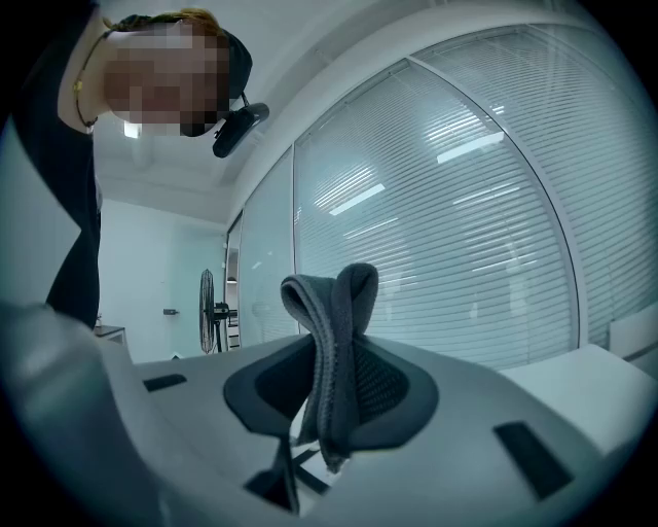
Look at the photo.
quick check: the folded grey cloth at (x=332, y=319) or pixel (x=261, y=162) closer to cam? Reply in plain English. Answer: Closer: the folded grey cloth at (x=332, y=319)
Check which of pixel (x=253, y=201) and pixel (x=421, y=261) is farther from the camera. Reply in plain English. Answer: Pixel (x=253, y=201) is the farther one.
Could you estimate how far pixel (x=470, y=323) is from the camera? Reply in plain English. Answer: I'd estimate 13.1 inches.
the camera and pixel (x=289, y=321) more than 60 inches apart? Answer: No.
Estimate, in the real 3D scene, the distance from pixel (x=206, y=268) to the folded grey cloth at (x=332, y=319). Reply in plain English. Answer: That's roughly 98.0 inches.
